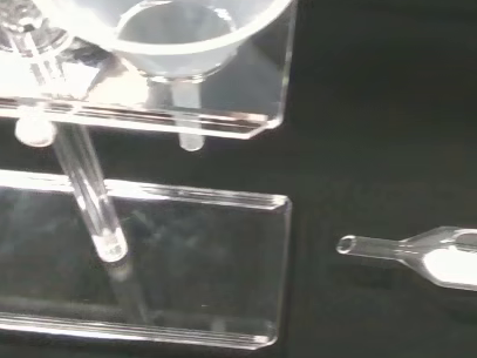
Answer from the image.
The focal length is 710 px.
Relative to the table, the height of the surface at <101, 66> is 7.2 inches.
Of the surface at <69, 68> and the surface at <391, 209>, the surface at <391, 209> is lower.
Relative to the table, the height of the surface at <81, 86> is 7.1 inches.
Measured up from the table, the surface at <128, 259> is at 0.0 inches.
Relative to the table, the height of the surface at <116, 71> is 7.2 inches.
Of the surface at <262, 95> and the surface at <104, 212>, the surface at <262, 95> is higher.
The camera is 14.9 inches above the table.
